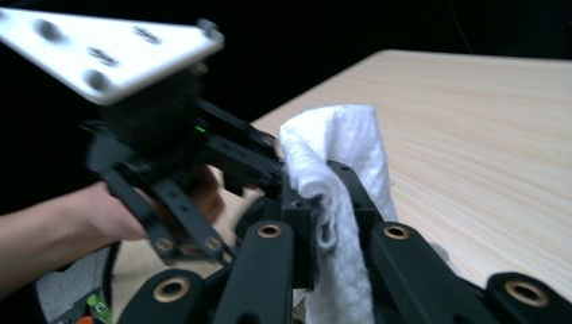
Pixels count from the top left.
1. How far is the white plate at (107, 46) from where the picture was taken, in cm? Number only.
11.4
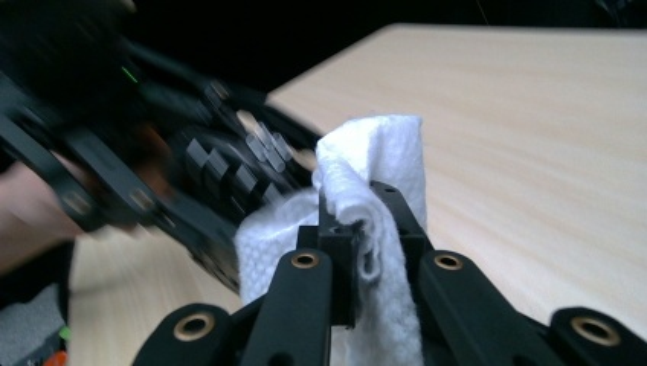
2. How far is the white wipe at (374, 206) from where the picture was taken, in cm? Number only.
7.7
